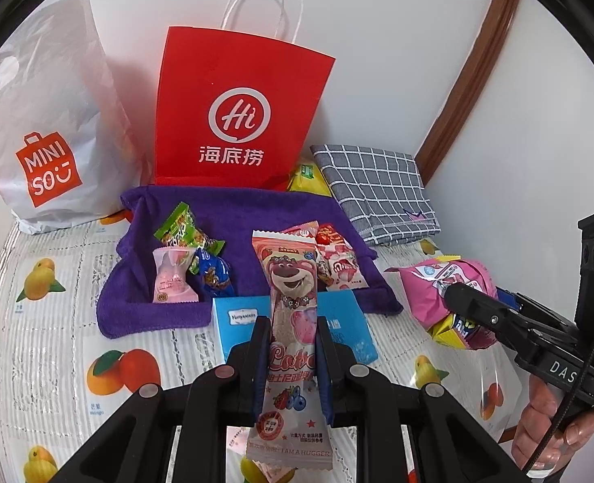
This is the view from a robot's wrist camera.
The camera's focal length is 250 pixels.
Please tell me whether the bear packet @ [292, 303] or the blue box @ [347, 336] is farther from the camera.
The blue box
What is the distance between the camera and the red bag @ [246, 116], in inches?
Around 12.0 inches
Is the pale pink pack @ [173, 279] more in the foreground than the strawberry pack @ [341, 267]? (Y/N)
Y
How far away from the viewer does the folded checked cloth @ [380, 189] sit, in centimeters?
Around 53.3 centimeters
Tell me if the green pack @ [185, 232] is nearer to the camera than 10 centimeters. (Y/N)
N
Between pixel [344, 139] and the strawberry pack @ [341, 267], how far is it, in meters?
Around 0.338 meters
